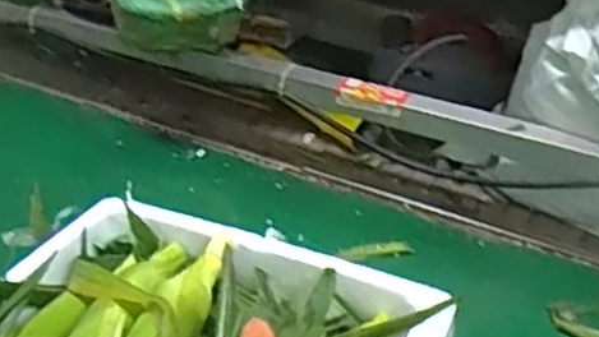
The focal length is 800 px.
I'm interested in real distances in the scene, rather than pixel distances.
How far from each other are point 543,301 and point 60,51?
135.3cm

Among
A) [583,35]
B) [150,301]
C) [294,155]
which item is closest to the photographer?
[150,301]

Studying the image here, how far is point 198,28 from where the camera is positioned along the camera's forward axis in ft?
4.955

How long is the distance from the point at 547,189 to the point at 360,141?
0.361 m

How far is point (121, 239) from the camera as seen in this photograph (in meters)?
0.947

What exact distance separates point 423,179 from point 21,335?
0.945m

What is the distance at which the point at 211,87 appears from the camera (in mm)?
1656

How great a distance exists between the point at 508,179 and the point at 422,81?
0.917ft

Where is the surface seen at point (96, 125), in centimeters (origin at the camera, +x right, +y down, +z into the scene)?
(-43.1, -9.1, 166.9)

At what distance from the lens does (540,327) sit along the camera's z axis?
1236mm

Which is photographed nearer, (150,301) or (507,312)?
(150,301)

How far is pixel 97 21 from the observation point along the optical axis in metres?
1.837

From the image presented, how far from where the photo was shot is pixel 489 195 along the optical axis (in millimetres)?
1494

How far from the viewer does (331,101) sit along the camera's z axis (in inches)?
58.20

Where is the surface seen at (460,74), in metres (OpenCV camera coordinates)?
(0.322, -0.189, 1.606)

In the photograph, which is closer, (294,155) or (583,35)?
(583,35)

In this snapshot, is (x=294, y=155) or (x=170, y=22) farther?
(x=294, y=155)

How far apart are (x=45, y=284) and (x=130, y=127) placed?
2.806 ft

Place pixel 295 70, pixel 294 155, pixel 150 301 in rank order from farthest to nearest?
pixel 294 155 > pixel 295 70 > pixel 150 301

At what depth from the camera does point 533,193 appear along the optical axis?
4.782 feet

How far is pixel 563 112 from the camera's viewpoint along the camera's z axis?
4.201ft

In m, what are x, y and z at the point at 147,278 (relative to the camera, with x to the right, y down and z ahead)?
(-0.165, 0.119, 0.858)

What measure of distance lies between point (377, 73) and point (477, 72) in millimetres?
198
